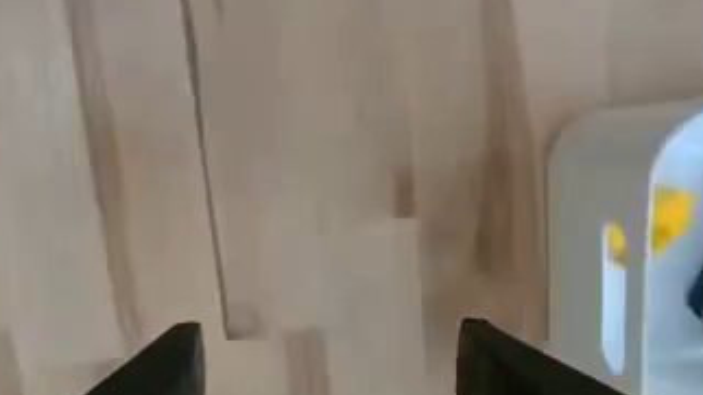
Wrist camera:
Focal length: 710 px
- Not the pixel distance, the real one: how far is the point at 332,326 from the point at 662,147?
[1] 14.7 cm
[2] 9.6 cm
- [1] 14.7 cm
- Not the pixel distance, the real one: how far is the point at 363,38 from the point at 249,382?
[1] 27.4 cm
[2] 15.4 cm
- [2] 15.4 cm
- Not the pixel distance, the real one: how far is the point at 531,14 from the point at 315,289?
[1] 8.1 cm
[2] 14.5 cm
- [2] 14.5 cm
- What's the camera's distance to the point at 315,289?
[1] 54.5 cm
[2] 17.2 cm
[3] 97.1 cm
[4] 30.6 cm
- [4] 30.6 cm
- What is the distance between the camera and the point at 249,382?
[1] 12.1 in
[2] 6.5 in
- [1] 12.1 in
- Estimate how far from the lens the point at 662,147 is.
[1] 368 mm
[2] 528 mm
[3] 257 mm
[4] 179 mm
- [3] 257 mm
